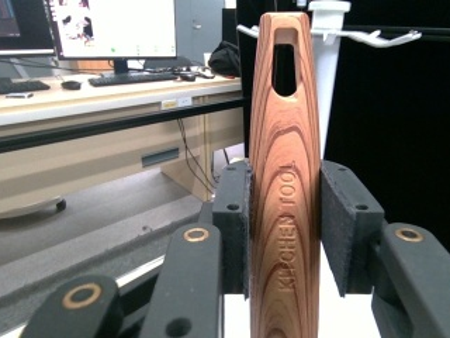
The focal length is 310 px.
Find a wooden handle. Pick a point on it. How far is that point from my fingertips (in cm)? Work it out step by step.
Where the fingertips would meet: at (277, 189), depth ≈ 11.4 cm
Wooden handle: at (284, 211), depth ≈ 9.6 cm
Forward = object depth − fingertip depth = 9.6 − 11.4 = -1.8 cm
Right of the fingertips ≈ 0.1 cm
Down from the fingertips ≈ 0.6 cm
Distance = √(forward² + right² + down²) = √((-1.8)² + 0.1² + 0.6²) = 1.9 cm
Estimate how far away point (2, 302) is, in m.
1.235
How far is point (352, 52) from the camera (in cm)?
116.6
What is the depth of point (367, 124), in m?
1.211
